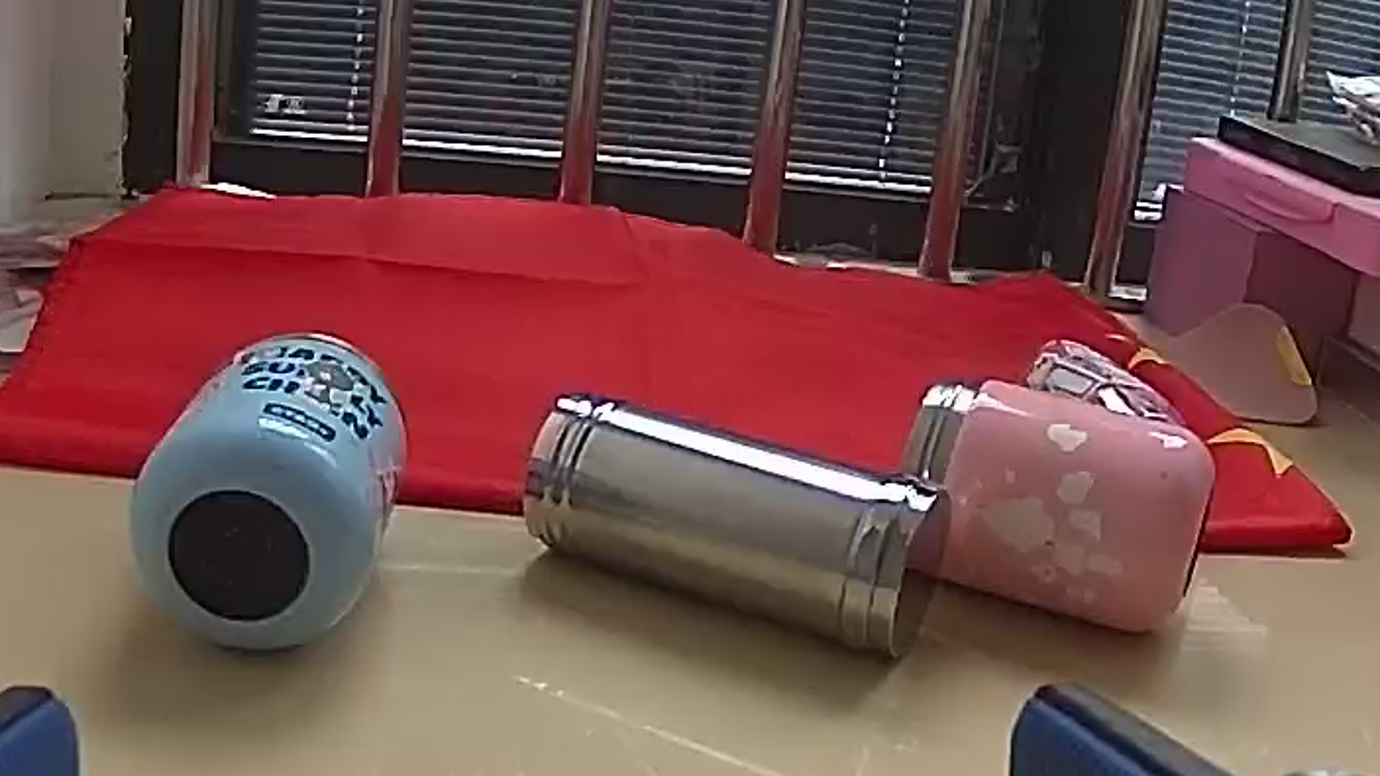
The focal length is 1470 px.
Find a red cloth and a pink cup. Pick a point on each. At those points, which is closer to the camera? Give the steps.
Red cloth: pixel (495, 307), depth: about 75.8 cm
Pink cup: pixel (1072, 501), depth: about 52.5 cm
Comparison: 52.5 < 75.8
Answer: pink cup
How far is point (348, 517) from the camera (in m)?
0.462
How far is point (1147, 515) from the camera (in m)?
0.516
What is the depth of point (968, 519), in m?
0.545
